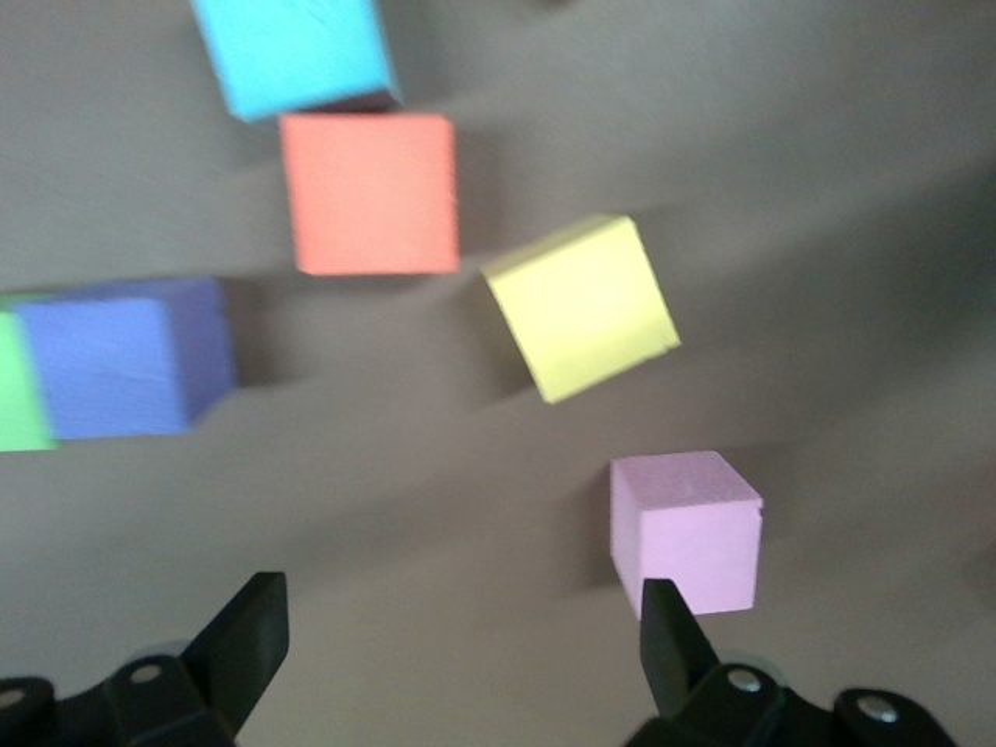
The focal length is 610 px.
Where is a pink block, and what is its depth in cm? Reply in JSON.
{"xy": [687, 514], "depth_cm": 29.0}
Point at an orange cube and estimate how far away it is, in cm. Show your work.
Location: (371, 178)
Edge pixels: (289, 195), (454, 192)
Size in pixels = sqrt((454 - 289)^2 + (195 - 192)^2) = 165 px
Actual size: about 6.4 cm
Depth = focal length * actual size / size in pixels = 610 * 6.4 / 165 = 23.7 cm
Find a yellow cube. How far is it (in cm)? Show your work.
Location: (579, 296)
Edge pixels: (514, 336), (652, 273)
Size in pixels = sqrt((652 - 514)^2 + (336 - 273)^2) = 152 px
Actual size: about 6.4 cm
Depth = focal length * actual size / size in pixels = 610 * 6.4 / 152 = 25.7 cm
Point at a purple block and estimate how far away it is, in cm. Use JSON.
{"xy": [133, 357], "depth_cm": 24.8}
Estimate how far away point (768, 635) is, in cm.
38.8
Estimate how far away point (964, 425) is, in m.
0.350
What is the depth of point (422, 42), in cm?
27.5
